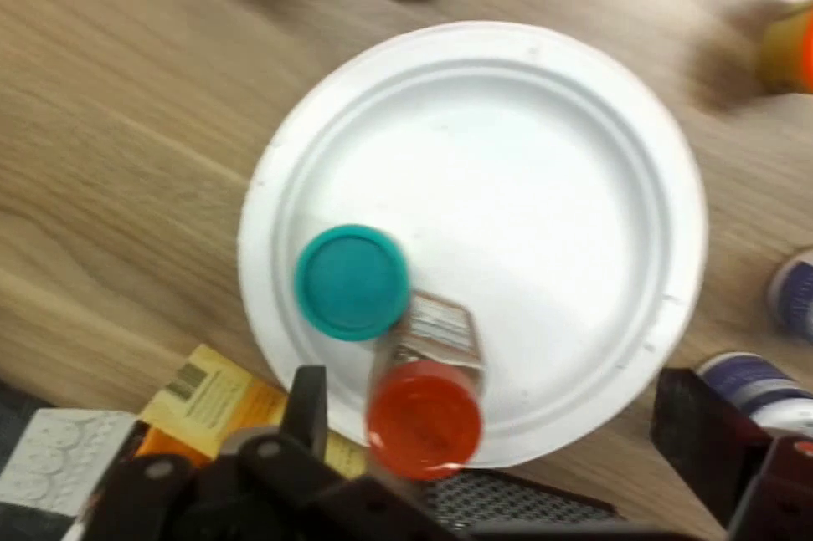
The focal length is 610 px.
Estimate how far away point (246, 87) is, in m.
0.295
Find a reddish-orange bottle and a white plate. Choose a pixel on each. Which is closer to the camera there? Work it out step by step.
Reddish-orange bottle: at (425, 417), depth ≈ 21.4 cm
White plate: at (534, 207), depth ≈ 30.2 cm
Compare the depths: 21.4 < 30.2
Closer to the camera: reddish-orange bottle
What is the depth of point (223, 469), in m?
0.116
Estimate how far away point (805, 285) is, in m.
0.283
